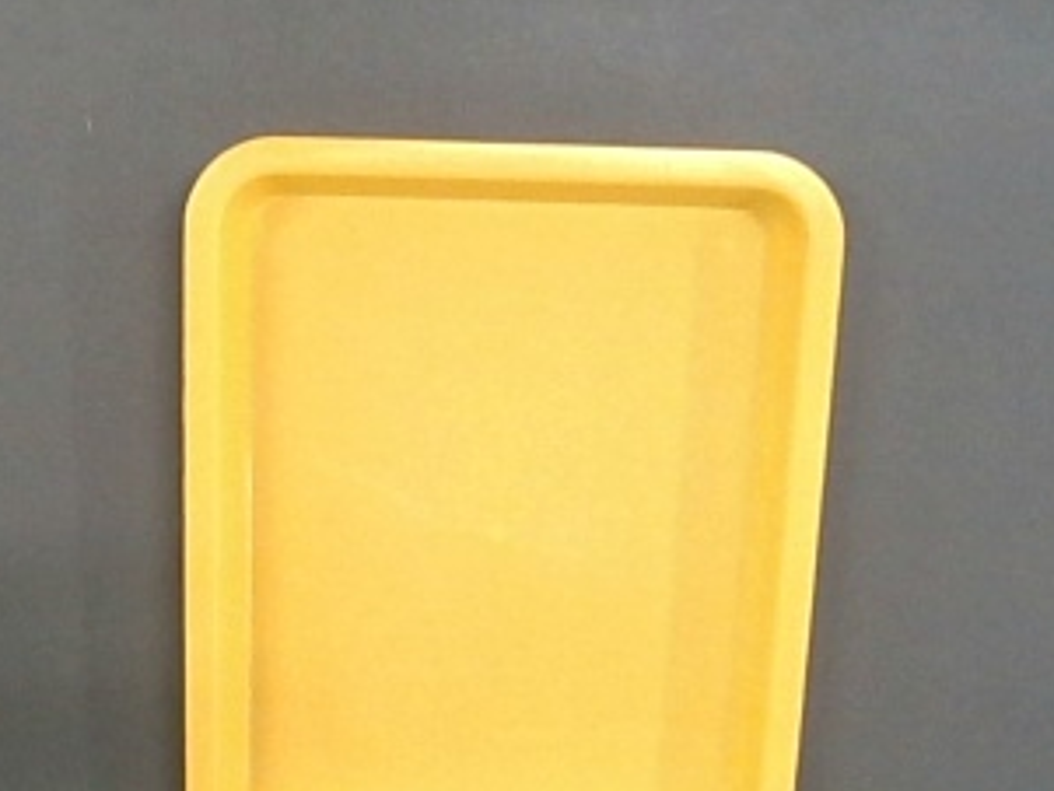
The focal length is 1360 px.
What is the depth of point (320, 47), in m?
0.557
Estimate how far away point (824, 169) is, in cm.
56.8
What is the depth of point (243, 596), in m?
0.593
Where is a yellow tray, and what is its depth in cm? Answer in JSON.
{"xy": [509, 537], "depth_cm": 59.5}
